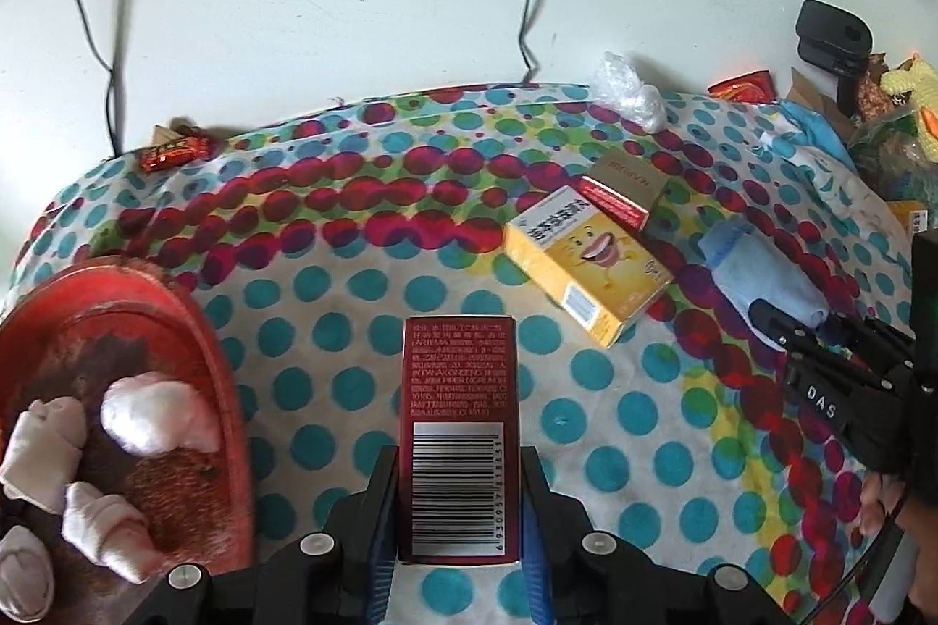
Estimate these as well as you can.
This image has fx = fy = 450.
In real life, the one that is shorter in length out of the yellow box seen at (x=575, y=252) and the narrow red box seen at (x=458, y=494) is the narrow red box.
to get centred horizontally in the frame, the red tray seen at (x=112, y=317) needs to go right.
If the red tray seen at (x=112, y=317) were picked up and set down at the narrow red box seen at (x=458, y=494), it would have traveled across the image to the right.
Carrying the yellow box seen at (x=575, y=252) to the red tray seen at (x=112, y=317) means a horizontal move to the left in the frame.
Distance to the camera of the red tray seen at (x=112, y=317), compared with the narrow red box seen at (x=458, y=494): farther.
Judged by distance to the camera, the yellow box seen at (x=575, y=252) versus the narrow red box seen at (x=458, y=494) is farther.
